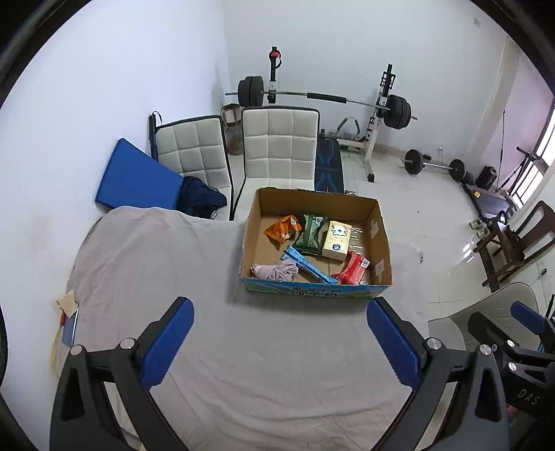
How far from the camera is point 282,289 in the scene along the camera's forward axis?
44.4 centimetres

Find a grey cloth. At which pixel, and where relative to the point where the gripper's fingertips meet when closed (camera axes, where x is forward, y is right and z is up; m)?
(207, 311), offset (0.322, -0.172, -0.141)

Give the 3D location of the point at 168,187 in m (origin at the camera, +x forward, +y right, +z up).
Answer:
(0.870, -0.527, 0.225)

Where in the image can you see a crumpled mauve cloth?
[275,270]

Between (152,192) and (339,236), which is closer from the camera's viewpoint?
(339,236)

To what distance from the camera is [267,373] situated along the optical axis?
14.89 inches

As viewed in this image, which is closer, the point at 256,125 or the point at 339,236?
the point at 339,236

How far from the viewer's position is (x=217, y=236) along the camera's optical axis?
568 millimetres

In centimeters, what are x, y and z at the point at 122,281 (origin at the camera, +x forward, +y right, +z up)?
(46.5, -44.9, -12.8)

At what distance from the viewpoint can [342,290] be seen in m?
0.417

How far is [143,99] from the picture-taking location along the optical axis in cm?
66.5

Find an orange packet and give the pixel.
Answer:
(283,228)

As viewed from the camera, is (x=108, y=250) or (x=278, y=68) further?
(x=278, y=68)

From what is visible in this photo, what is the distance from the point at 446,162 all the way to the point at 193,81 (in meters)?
2.781

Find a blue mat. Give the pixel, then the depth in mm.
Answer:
(136, 176), 698 mm

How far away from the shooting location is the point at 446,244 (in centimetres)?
139.1

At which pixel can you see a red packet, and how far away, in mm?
(353, 267), 483 mm

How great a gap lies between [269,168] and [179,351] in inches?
38.02

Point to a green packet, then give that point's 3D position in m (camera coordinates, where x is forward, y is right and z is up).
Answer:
[310, 234], at (0.526, 0.074, 0.005)

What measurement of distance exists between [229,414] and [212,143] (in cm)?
103.5

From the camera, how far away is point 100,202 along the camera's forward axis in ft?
1.838

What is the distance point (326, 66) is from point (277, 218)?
172.1 centimetres

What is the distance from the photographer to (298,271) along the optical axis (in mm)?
515
